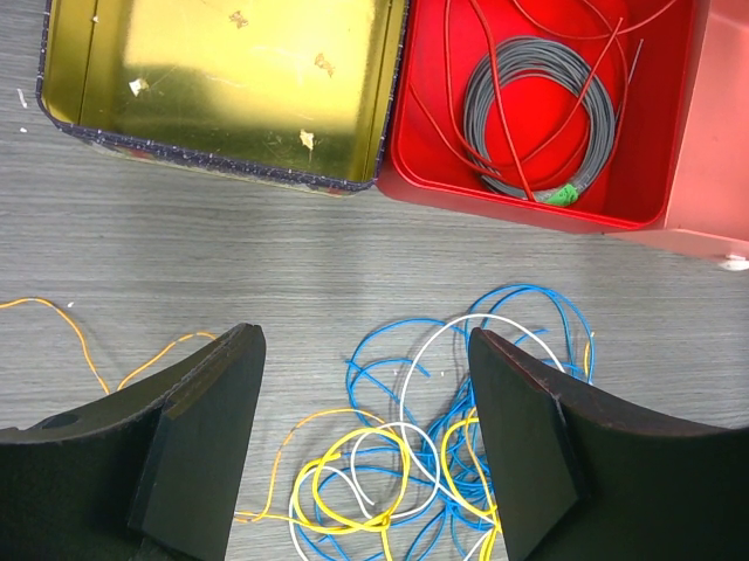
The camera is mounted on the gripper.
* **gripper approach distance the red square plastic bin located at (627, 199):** 168 mm
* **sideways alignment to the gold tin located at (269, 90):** Left 60 mm
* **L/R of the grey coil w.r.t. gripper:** Right
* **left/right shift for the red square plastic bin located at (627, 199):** Right 183 mm
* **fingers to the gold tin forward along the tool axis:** 190 mm
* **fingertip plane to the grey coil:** 243 mm
